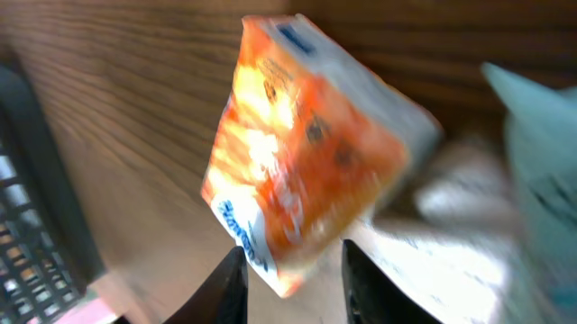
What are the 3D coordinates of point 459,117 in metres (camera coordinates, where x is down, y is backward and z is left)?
(-0.011, -0.075, -0.045)

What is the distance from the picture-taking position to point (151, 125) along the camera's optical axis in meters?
0.18

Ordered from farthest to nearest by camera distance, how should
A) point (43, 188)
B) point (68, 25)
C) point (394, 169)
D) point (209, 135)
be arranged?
point (43, 188) → point (68, 25) → point (209, 135) → point (394, 169)

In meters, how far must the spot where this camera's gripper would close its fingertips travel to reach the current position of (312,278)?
0.05

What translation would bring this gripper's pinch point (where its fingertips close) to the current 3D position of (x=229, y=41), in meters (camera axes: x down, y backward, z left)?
(-0.081, -0.019, 0.022)

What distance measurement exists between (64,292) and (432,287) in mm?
485

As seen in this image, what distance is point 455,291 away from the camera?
95 mm

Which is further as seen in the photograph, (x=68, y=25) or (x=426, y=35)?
(x=68, y=25)

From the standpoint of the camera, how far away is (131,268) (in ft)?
1.15

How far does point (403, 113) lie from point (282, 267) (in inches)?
2.29

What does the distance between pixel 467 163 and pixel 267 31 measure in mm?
63

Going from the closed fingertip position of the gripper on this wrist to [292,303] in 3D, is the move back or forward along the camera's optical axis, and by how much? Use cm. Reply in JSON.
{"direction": "forward", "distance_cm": 6.5}

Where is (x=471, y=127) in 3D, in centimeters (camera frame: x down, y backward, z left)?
(-0.9, -7.4, -4.7)

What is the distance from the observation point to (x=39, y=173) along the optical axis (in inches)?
13.11

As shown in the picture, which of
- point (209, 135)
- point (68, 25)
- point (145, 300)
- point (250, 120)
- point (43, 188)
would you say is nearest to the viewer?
point (250, 120)

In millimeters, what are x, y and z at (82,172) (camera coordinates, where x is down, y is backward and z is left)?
(13, -316, 222)

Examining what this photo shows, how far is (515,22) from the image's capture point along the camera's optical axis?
0.203 ft

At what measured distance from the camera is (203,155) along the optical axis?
156mm

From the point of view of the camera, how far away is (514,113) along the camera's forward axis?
68 mm

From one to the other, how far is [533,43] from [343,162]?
0.154 feet

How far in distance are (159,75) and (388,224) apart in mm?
132

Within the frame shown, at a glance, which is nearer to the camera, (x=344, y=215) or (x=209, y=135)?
(x=344, y=215)

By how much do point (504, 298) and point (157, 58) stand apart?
17.1cm

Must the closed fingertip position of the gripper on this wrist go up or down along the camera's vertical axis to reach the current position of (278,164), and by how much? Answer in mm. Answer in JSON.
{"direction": "up", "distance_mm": 34}

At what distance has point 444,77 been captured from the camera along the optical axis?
7.4 centimetres

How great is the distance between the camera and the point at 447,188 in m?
0.08

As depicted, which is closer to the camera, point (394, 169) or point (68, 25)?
point (394, 169)
